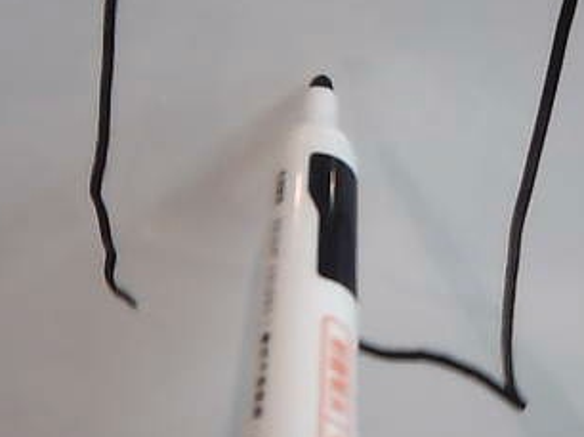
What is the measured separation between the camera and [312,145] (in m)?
0.14

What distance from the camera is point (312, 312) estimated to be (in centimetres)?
11.7

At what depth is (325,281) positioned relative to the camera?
12.2cm

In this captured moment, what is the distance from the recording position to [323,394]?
0.11 m

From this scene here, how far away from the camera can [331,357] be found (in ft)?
0.37
